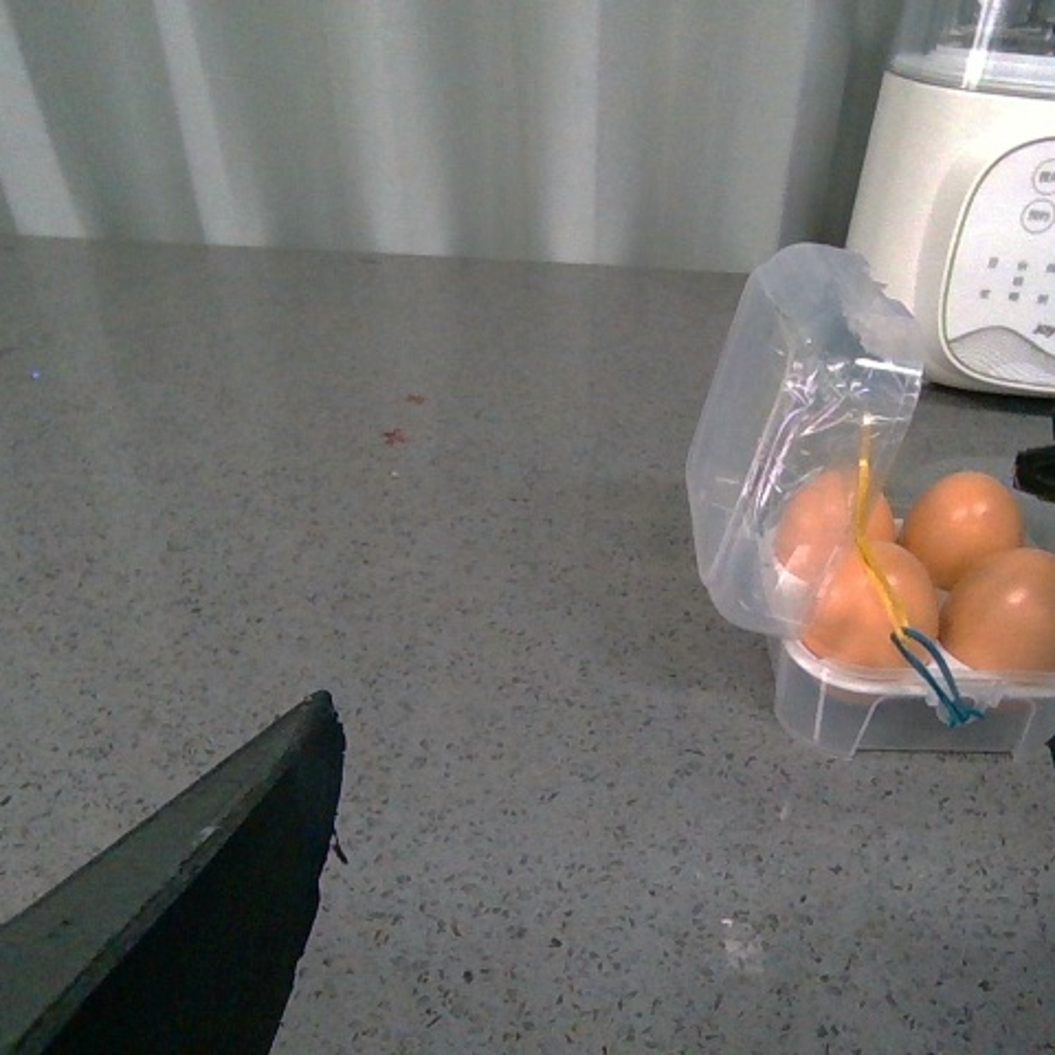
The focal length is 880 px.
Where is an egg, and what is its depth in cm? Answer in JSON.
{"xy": [1014, 614], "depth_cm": 24.7}
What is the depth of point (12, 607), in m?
0.31
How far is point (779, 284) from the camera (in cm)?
22.9
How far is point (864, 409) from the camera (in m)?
0.20
